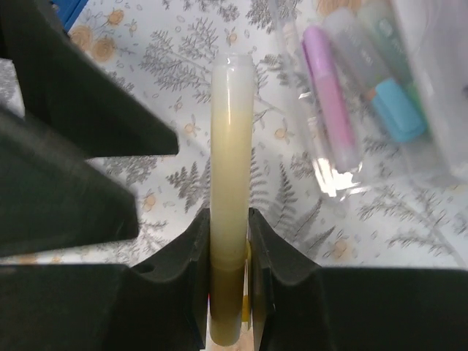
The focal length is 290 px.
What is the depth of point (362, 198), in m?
0.23
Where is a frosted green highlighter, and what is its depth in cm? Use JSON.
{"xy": [376, 17], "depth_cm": 22.3}
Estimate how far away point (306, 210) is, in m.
0.24
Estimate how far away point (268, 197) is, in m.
0.25
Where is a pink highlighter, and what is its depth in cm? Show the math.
Pixel: (316, 44)
Opposite edges: (310, 25), (350, 170)
Span in pixels = sqrt((350 - 310)^2 + (170 - 25)^2) = 150 px
Physical span ≈ 11.9 cm
Depth = focal length * physical span / span in pixels = 290 * 11.9 / 150 = 23.0 cm
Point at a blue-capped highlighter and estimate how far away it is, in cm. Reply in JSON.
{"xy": [404, 121], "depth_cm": 20.1}
